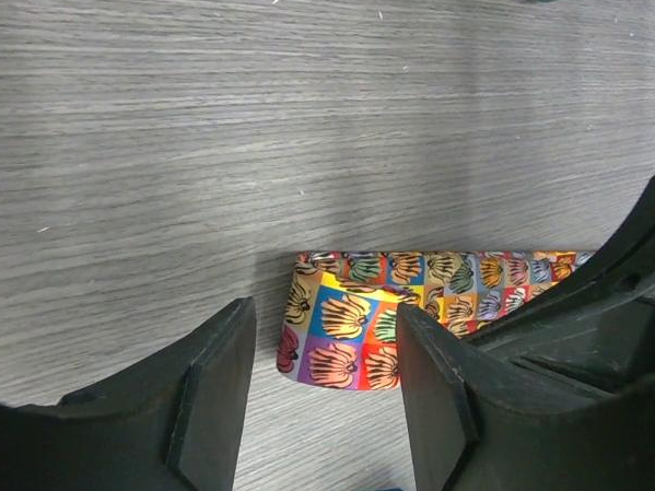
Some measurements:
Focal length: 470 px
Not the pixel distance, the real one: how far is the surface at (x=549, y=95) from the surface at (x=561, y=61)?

Close to 2.3 cm.

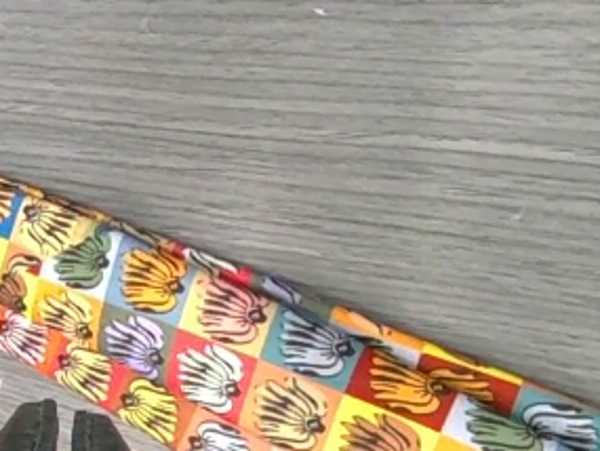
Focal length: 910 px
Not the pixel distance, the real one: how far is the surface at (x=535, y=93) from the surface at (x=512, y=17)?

Close to 1.8 cm.

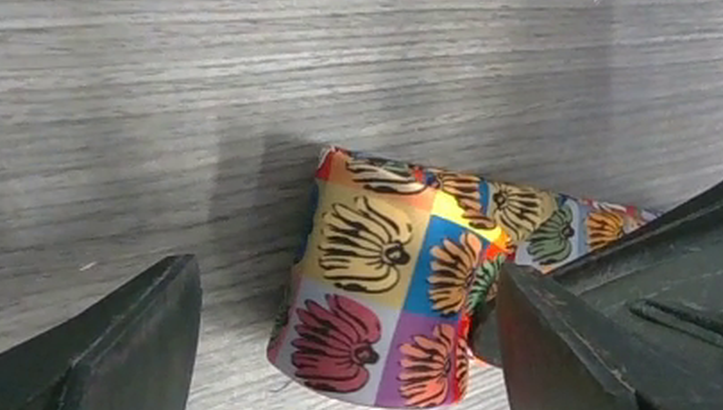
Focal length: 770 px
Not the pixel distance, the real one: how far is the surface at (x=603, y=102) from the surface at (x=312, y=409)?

Close to 12.6 cm.

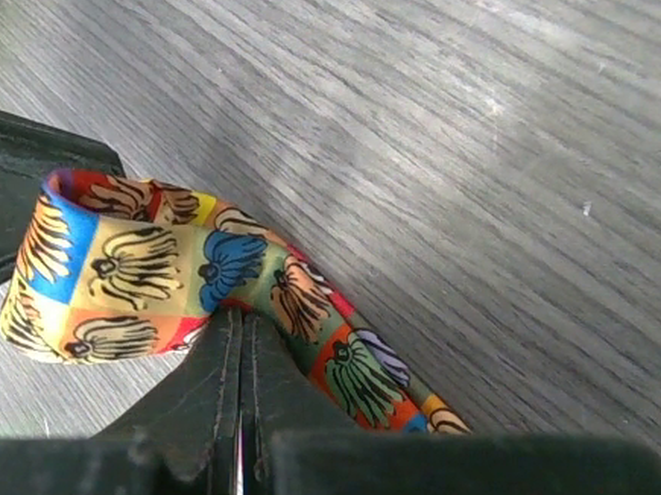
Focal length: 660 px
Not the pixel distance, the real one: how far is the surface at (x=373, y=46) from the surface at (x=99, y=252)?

Close to 6.3 cm.

